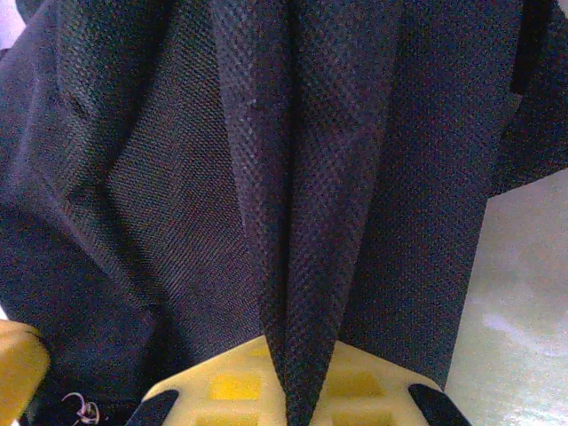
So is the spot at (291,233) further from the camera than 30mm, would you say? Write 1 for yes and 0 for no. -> 1
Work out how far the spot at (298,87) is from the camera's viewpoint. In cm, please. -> about 6.4cm
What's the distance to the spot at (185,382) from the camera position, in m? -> about 0.066m
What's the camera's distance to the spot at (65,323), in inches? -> about 5.8in
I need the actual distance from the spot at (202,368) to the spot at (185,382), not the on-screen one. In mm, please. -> about 6mm
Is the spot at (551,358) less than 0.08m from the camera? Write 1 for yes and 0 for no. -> 0
